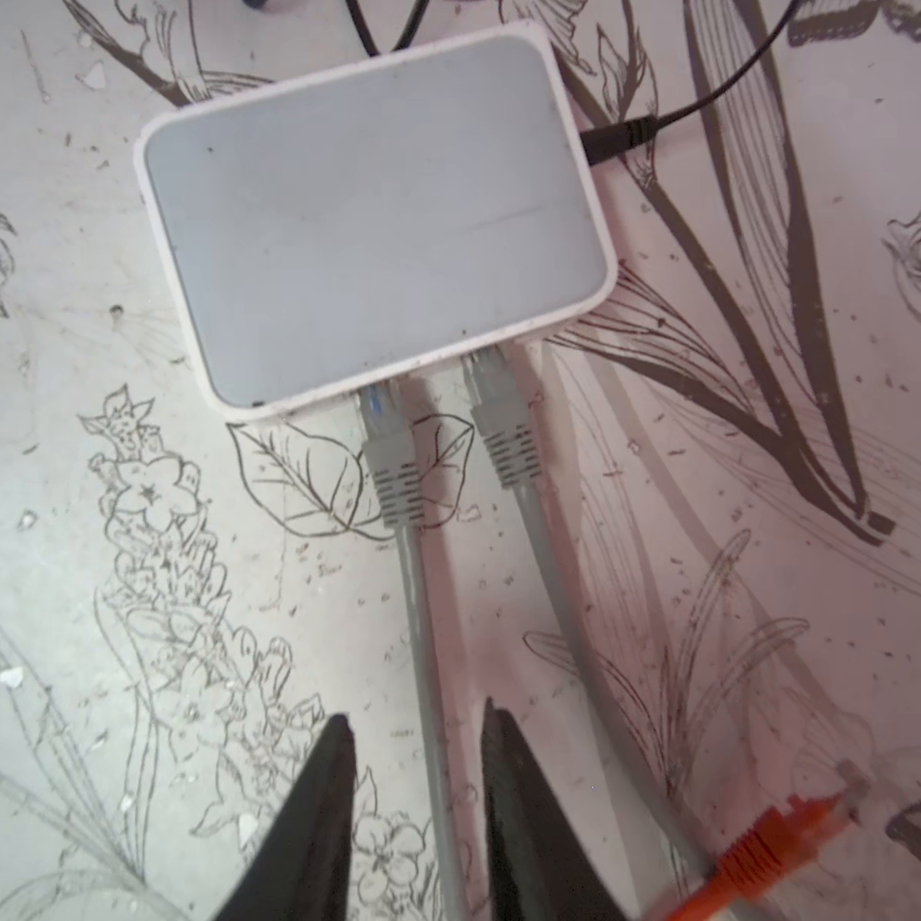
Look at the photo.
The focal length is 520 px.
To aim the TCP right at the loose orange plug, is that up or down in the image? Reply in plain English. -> The gripper should go down.
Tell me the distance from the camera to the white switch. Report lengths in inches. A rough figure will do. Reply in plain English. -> I'd estimate 5 inches.
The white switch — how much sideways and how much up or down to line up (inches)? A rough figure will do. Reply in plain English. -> It needs 0 inches left and 3 inches up.
